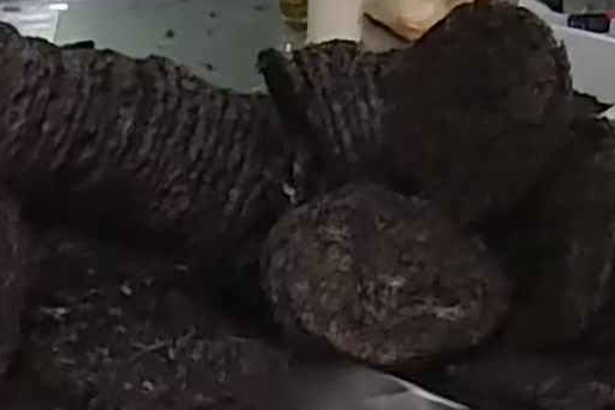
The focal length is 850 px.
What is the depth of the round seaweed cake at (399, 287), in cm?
76.8
